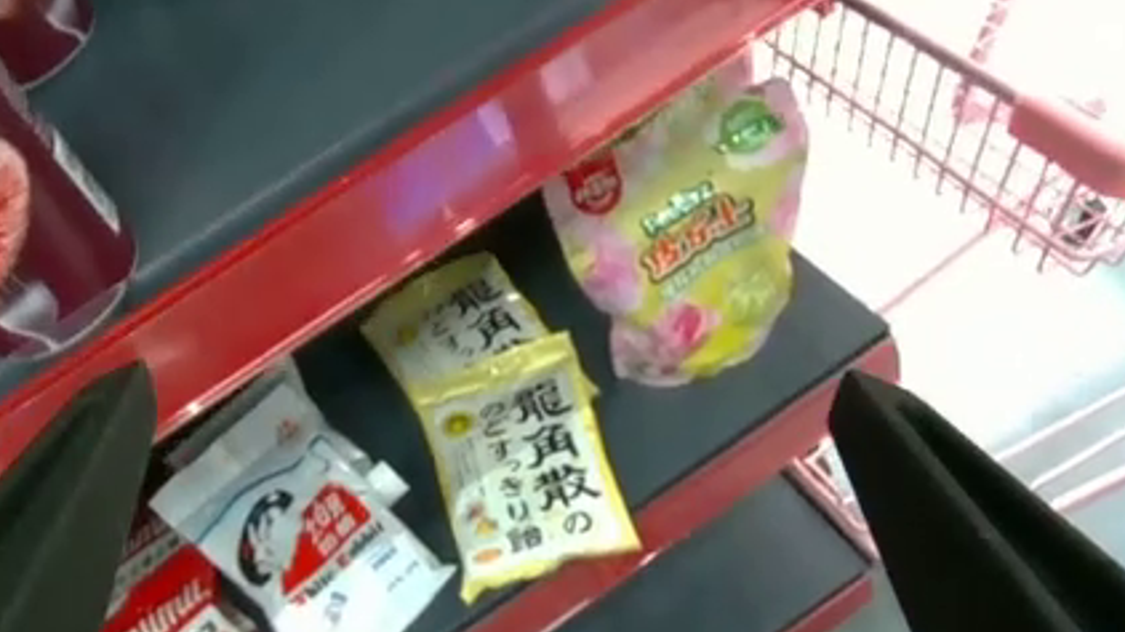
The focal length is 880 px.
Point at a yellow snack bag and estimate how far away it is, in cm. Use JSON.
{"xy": [529, 462], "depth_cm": 65.1}
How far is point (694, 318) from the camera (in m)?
0.625
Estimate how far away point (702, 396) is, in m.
0.672
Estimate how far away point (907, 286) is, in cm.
118.3
